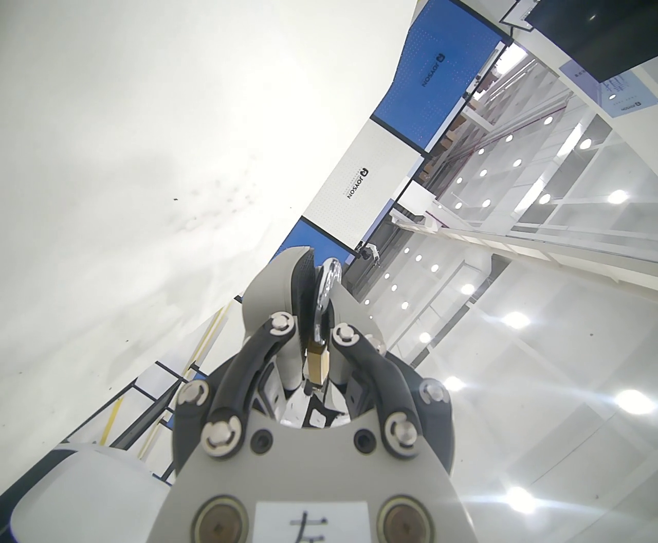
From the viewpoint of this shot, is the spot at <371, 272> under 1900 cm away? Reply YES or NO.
YES
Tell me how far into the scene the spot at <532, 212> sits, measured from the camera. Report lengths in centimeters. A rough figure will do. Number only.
623
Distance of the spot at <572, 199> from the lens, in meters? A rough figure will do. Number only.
5.26
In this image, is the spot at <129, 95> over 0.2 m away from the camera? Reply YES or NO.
NO
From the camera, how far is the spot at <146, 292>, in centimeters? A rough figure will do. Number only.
19
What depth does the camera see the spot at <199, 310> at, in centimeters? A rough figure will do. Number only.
38
